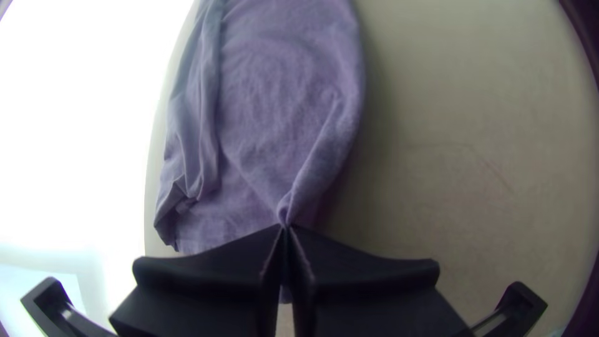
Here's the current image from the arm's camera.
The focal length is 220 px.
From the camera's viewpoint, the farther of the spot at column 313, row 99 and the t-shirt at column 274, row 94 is the t-shirt at column 274, row 94.
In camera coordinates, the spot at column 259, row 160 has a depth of one hundred sixty-three millimetres.
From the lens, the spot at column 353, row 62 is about one hundred twenty millimetres away.
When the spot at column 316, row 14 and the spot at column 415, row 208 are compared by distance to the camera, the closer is the spot at column 415, row 208.
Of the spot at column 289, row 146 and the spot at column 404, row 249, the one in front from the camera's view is the spot at column 404, row 249.
